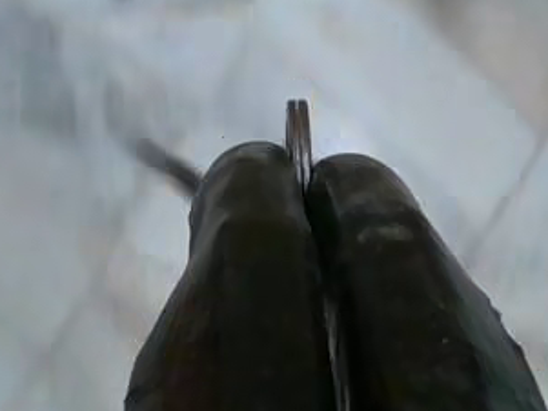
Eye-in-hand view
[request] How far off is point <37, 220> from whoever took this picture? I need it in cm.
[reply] Point <37, 220> is at a depth of 68.3 cm.
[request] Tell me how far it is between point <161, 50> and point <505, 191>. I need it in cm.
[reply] As the crow flies, point <161, 50> to point <505, 191> is 36.4 cm.
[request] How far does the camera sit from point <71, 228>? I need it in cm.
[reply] The estimated depth of point <71, 228> from the camera is 68.3 cm.
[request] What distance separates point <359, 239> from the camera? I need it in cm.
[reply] Point <359, 239> is at a depth of 7.6 cm.
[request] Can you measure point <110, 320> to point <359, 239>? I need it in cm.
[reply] The vector from point <110, 320> to point <359, 239> has a length of 62.7 cm.
